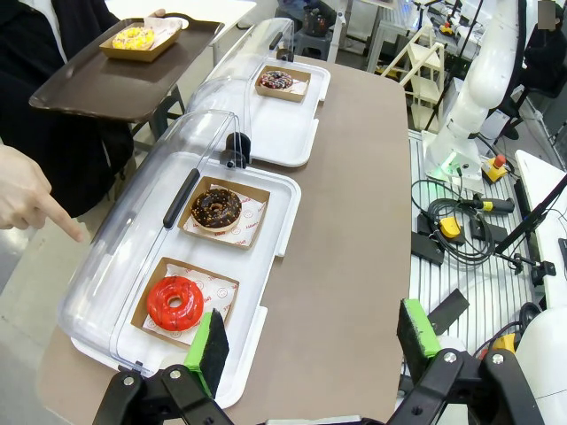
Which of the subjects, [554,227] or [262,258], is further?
[554,227]

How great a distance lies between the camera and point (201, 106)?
0.576m

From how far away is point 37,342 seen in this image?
114.9 cm

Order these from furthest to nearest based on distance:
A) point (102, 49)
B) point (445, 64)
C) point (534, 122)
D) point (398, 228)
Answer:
1. point (534, 122)
2. point (445, 64)
3. point (398, 228)
4. point (102, 49)

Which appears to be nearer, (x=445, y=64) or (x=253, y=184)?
(x=253, y=184)

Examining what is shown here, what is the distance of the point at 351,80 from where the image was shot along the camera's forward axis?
3.176 ft

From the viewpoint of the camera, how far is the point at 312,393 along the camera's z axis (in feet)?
1.466

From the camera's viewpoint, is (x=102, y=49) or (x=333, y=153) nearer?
(x=102, y=49)

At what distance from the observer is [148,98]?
445 mm

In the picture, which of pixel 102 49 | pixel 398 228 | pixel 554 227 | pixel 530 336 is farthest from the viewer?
pixel 554 227

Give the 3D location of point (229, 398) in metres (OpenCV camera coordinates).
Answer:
(-0.076, 0.265, 0.408)

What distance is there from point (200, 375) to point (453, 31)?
2589 millimetres

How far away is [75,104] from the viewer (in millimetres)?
425

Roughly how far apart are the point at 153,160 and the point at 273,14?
10.222 feet

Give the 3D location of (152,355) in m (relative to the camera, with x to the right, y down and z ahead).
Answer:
(-0.204, 0.220, 0.444)

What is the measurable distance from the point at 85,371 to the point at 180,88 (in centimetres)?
230.4

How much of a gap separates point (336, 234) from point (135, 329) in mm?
407

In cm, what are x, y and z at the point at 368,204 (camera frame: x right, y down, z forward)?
(18.6, -2.5, 67.4)

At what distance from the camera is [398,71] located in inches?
91.36

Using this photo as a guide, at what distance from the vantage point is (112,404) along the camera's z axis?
0.083 meters

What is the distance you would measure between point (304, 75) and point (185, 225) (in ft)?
1.981

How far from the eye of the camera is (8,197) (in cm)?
25.0

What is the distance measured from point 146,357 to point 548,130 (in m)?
4.025
